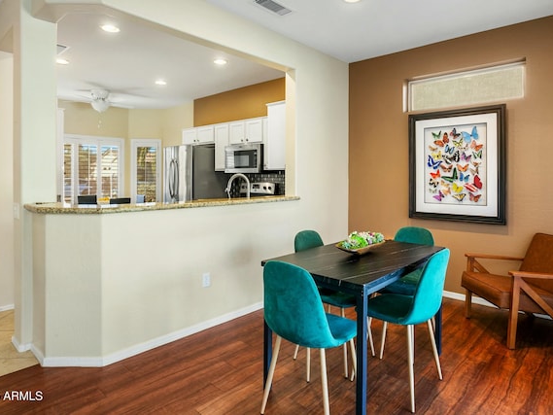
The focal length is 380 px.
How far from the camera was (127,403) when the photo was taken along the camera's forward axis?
7.20ft

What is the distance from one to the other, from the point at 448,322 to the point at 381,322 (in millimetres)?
635

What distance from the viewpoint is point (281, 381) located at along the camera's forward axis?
242 cm

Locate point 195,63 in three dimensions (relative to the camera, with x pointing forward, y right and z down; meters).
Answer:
(4.74, -1.01, -1.80)

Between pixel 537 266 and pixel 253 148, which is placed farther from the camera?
pixel 253 148

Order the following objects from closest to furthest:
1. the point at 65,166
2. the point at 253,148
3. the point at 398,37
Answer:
1. the point at 398,37
2. the point at 253,148
3. the point at 65,166

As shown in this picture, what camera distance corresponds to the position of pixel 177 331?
3.07 m

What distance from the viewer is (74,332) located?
2.63 metres

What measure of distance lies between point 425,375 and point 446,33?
3232 millimetres

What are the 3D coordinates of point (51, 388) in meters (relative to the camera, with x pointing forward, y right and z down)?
(2.35, -1.38, 1.11)

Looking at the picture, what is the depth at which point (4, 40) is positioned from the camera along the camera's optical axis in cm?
324

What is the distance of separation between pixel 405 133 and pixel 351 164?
79 cm

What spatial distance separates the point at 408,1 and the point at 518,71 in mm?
1380

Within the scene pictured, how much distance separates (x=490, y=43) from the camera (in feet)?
12.1

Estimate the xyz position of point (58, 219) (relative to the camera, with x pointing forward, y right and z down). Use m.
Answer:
(2.54, -1.45, 0.08)

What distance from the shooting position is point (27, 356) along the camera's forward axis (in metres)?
2.76

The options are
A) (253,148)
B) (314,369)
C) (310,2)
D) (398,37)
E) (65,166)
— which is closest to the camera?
(314,369)

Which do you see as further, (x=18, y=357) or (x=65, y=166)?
(x=65, y=166)

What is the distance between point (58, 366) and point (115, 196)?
571 centimetres

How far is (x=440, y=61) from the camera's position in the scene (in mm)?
4005

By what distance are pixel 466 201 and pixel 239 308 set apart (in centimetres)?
256

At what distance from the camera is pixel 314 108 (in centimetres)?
425

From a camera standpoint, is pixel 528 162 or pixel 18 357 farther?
pixel 528 162
